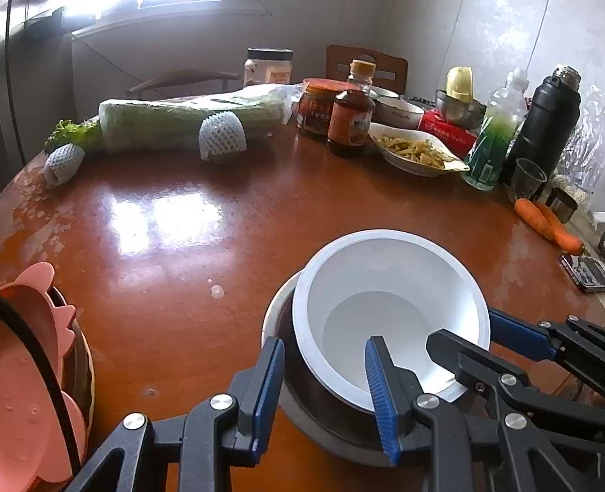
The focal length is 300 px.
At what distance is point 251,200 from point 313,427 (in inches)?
10.04

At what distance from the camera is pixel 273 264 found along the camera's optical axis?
0.26 metres

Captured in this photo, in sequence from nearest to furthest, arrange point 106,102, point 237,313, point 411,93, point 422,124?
1. point 237,313
2. point 106,102
3. point 422,124
4. point 411,93

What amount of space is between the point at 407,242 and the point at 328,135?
331 mm

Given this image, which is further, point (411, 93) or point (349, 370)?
point (411, 93)

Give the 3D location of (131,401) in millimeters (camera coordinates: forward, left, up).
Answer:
(153, 116, -99)

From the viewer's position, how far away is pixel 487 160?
415mm

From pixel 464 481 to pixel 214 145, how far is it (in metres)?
0.38

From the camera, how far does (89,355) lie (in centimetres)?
14.1

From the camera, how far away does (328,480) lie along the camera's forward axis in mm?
135

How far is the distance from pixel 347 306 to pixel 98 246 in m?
0.25

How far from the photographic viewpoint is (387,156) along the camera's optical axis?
0.44 metres

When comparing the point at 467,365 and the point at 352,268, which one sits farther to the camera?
the point at 352,268

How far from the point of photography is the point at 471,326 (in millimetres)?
142

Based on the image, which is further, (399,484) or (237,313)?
(237,313)

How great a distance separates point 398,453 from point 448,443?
1.3 centimetres

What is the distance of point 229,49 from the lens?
1117 mm

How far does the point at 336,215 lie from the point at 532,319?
0.25m

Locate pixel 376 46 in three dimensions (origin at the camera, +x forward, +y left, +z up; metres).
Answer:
(1.312, -0.370, 1.089)

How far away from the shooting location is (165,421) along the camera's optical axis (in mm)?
69

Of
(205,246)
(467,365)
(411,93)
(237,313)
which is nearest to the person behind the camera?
(467,365)

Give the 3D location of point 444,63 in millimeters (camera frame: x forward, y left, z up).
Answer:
(989, -578, 795)

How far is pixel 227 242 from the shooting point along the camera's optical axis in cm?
27.5
